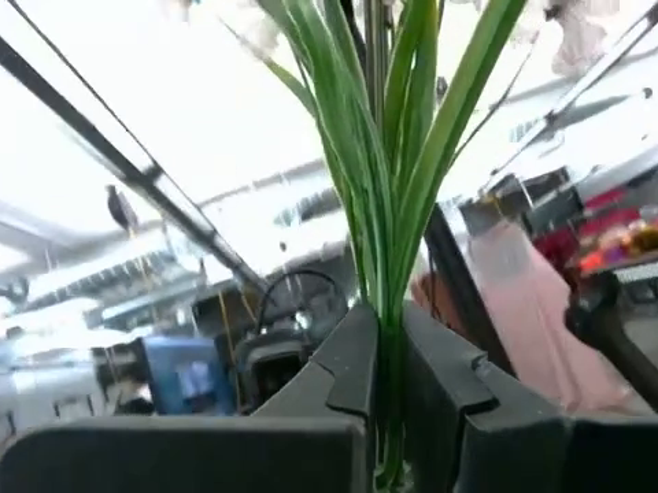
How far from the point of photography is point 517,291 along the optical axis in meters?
4.141

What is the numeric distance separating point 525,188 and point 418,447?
5626 mm

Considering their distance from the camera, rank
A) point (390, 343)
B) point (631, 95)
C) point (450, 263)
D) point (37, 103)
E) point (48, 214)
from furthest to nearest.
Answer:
point (631, 95), point (48, 214), point (37, 103), point (450, 263), point (390, 343)

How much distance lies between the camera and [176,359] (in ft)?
4.446

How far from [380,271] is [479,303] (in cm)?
58.2

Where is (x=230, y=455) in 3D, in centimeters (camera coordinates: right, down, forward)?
(-0.8, 1.7, 3.5)

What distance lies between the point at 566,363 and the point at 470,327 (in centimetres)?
368.5

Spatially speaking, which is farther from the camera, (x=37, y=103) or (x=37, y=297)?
(x=37, y=297)

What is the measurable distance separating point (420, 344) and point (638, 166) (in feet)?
19.595

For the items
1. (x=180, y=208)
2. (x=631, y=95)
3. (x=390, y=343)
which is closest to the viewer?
(x=390, y=343)

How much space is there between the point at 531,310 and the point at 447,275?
3789 millimetres

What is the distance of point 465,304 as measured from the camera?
648 millimetres

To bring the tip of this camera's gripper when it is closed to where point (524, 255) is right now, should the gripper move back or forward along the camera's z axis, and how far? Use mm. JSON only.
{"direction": "forward", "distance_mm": 3959}

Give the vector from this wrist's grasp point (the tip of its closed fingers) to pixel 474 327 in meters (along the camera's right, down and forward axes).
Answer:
(0.199, 0.099, 0.531)

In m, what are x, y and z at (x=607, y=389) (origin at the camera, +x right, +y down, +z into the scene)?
(2.312, 1.188, 3.536)

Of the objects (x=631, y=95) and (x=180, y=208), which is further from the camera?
(x=631, y=95)

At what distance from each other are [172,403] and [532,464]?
1.315 m

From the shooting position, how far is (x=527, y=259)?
4051 mm

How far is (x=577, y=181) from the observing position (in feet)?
16.735

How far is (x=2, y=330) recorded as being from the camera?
4.479 metres

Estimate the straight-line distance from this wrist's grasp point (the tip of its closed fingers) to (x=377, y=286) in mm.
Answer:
11

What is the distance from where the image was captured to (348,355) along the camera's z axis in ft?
0.248

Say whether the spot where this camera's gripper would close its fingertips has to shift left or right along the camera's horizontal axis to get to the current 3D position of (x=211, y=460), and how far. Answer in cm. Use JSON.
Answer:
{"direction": "left", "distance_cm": 2.5}

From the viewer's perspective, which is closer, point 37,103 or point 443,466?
point 443,466

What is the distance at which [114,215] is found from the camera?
3.932m

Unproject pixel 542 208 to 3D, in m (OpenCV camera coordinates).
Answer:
(2.507, -0.442, 5.100)

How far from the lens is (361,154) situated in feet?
0.380
